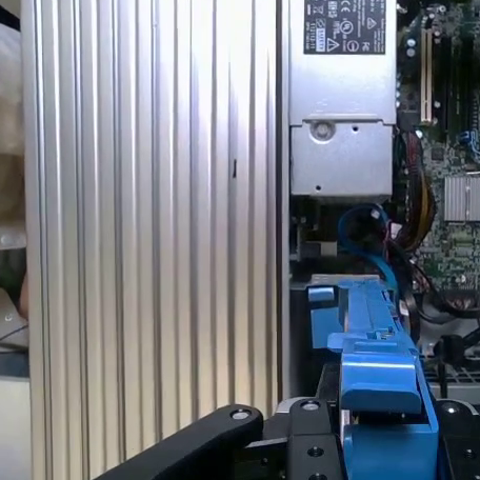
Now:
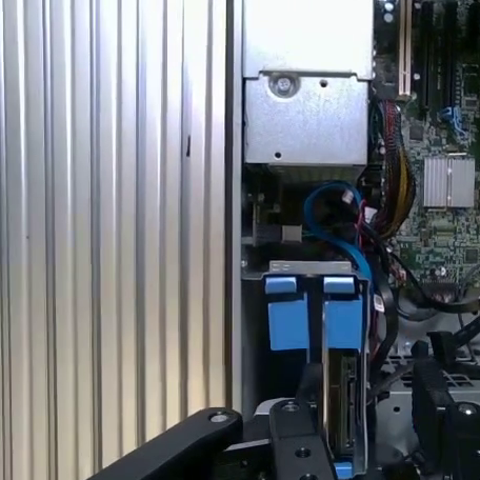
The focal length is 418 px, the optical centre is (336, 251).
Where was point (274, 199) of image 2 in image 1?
[313, 219]
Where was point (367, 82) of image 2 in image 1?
[392, 126]
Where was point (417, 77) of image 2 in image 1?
[437, 105]
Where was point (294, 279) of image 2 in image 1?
[331, 289]
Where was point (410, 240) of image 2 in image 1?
[432, 251]
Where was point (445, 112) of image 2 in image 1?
[463, 135]
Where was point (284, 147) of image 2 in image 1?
[323, 182]
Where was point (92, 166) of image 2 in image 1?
[153, 189]
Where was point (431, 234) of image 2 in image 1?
[451, 245]
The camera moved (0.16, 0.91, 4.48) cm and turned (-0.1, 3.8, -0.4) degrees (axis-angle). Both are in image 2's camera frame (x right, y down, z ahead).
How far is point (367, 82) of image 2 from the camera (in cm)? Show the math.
Same point in image 1: (392, 126)
Lens distortion: small
Without the rotation = (392, 126) rotated by (0.1, -3.8, 0.4) degrees = (365, 126)
Disparity in y = 126 - 82 = 44 px
Pixels from centre = 126 - 251 = -125 px
Depth = (focal length × move down - pixels from centre × move ahead) / disparity = (418 × 0.91 - (-125) × 4.48) / 44 = (380.38 - (-560)) / 44 = 940.38 / 44 = 21.4 cm
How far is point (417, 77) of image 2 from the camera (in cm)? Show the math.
Same point in image 1: (437, 105)
Lens distortion: small
Without the rotation = (437, 105) rotated by (0.1, -3.8, 0.4) degrees = (409, 107)
Disparity in y = 107 - 77 = 30 px
Pixels from centre = 107 - 251 = -144 px
Depth = (focal length × move down - pixels from centre × move ahead) / disparity = (418 × 0.91 - (-144) × 4.48) / 30 = (380.38 - (-645.12)) / 30 = 1025.5 / 30 = 34.2 cm
